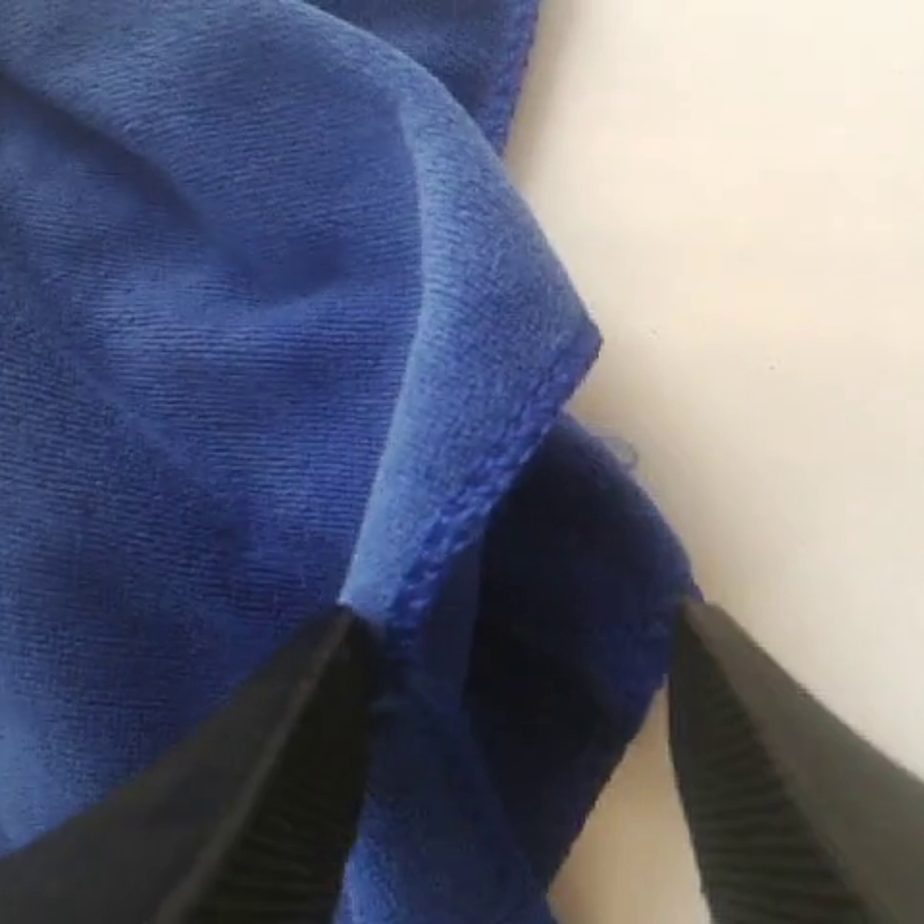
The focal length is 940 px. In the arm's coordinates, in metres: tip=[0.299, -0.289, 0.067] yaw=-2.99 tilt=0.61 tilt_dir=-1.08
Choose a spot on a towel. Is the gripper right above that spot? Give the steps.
Towel: at (179, 347)
Where the gripper would land: (555, 662)
Error right in the picture ≈ -0.060 m
Error up in the picture ≈ 0.051 m
Picture right, in the arm's axes = (cos(yaw), sin(yaw)) = (cos(-2.99), sin(-2.99)) = (-0.989, -0.151)
Picture up, in the arm's axes = (-sin(yaw), cos(yaw)) = (0.151, -0.989)
Move = error right × picture right + error up × picture up = -0.060 × (-0.989, -0.151) + 0.051 × (0.151, -0.989) = (0.067, -0.041) m
New position = tip + move = (0.299, -0.289) + (0.067, -0.041) = (0.366, -0.330) m
Length of the move = √(0.067² + (-0.041)²) = 0.079 m
Lined up (within 0.02 m)? 0.079 ≥ 0.02, so no
